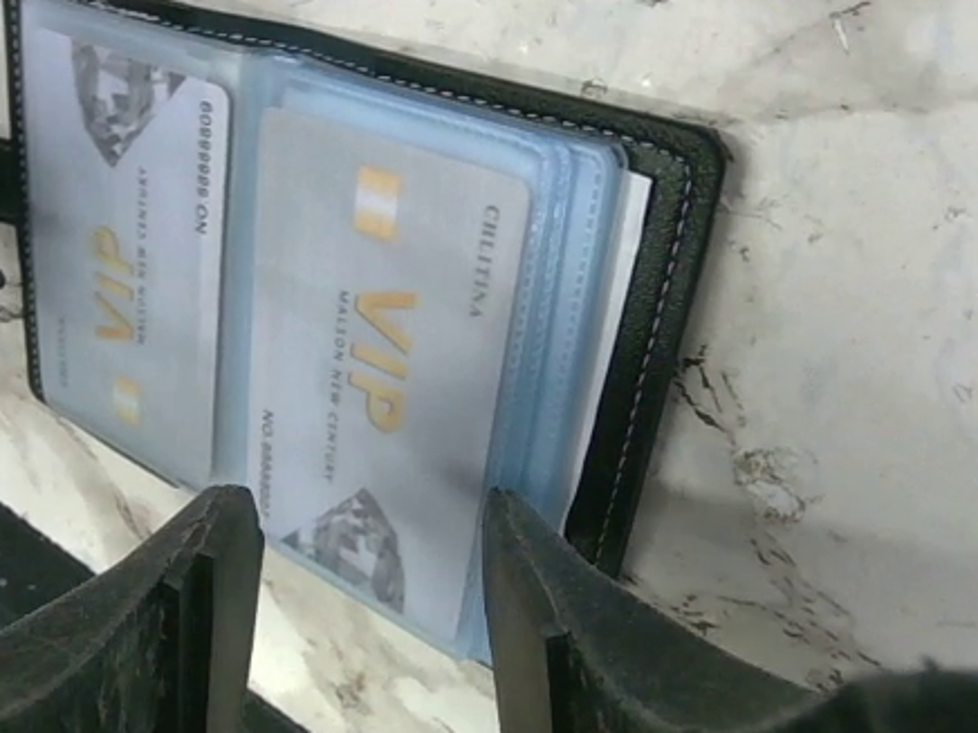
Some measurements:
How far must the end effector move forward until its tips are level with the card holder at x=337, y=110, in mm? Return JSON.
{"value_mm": 56}
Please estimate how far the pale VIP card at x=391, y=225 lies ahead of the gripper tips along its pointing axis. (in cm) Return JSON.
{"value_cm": 4.2}
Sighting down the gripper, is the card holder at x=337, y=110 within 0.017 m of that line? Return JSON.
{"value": false}
